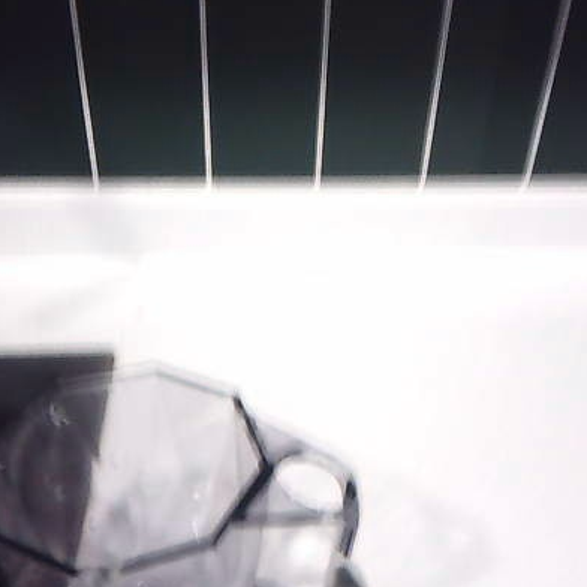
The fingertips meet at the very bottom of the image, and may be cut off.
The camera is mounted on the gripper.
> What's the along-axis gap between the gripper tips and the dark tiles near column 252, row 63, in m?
0.397 m
